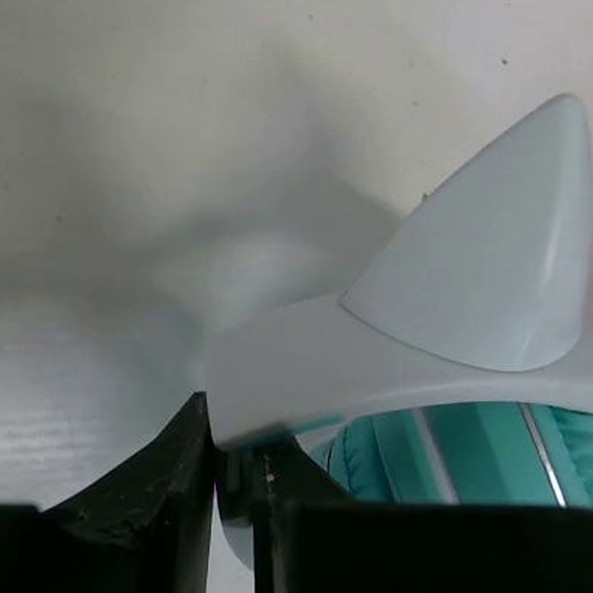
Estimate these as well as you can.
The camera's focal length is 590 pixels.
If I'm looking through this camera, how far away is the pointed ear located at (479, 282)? 9.8 cm
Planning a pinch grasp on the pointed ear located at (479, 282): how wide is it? 3.9 cm
